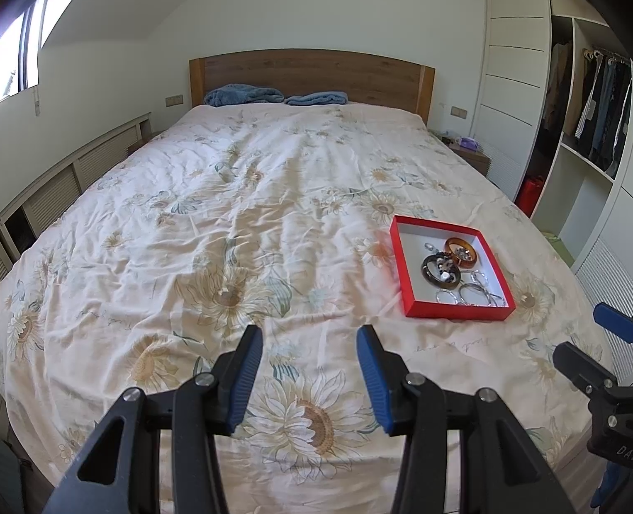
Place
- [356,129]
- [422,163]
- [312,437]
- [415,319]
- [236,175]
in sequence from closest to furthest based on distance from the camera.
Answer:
[312,437] < [415,319] < [236,175] < [422,163] < [356,129]

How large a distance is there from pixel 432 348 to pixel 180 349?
321mm

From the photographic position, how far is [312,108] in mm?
1308

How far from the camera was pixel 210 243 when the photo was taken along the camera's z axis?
0.411m

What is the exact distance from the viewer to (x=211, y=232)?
0.447 m

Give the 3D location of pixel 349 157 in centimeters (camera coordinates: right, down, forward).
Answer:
(11.2, -33.6, 80.8)

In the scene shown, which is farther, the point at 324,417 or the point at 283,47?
the point at 283,47

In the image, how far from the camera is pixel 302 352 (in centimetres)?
29.4

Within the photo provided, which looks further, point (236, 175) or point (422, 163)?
point (422, 163)

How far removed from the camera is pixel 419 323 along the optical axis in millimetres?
336

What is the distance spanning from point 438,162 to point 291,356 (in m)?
0.965

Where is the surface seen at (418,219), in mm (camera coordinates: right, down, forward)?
(200, -73, 468)

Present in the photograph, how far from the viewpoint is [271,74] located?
1.477 metres

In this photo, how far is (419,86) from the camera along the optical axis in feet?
5.009

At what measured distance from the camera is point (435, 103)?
166.3 cm

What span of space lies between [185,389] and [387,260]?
15.97 inches

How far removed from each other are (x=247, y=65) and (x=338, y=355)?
1.964 metres

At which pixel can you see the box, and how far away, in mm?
(405, 275), 365 mm
